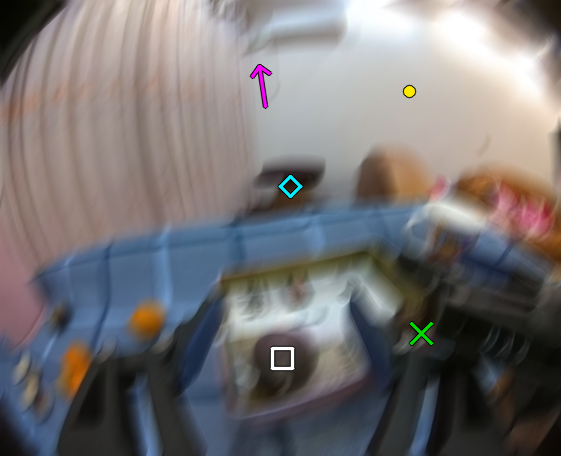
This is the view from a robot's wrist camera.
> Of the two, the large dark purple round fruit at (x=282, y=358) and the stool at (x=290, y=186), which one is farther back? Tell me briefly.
The stool is more distant.
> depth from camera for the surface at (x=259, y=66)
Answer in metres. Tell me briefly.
The depth is 1.87 metres.
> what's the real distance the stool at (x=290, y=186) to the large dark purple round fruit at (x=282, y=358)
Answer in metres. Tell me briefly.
Roughly 1.98 metres.
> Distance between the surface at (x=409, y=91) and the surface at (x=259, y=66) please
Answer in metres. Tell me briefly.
approx 1.70 metres
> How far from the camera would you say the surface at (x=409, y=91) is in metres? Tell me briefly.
The camera is 1.59 metres from the surface at (x=409, y=91).
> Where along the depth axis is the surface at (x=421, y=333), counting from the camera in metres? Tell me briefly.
The camera is 0.17 metres from the surface at (x=421, y=333).
